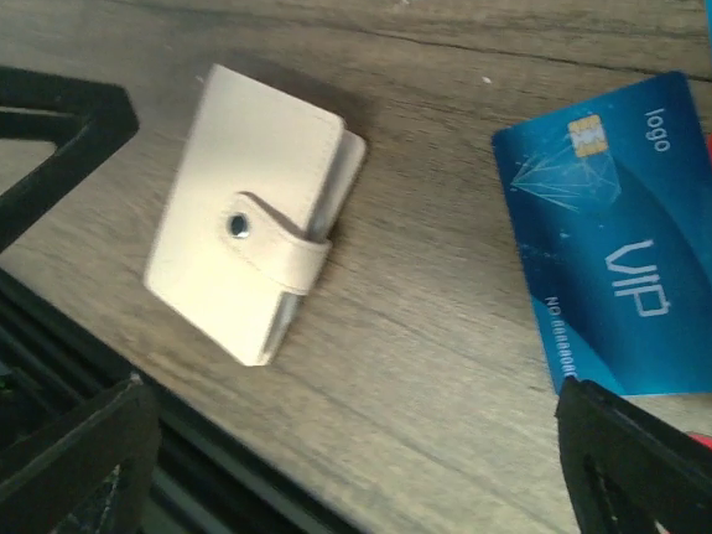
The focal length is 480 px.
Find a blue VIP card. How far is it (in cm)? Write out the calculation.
Pixel: (625, 242)
Edges: (588, 101), (665, 392)
Span in the image = sqrt((665 - 588)^2 + (392 - 101)^2) = 301 px
True span: about 8.5 cm
Depth = focal length * true span / span in the image = 480 * 8.5 / 301 = 13.6 cm
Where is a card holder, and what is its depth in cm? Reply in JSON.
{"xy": [270, 162], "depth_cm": 17.9}
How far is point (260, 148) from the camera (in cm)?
18.1
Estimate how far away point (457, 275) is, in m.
0.16
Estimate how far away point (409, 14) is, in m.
0.17
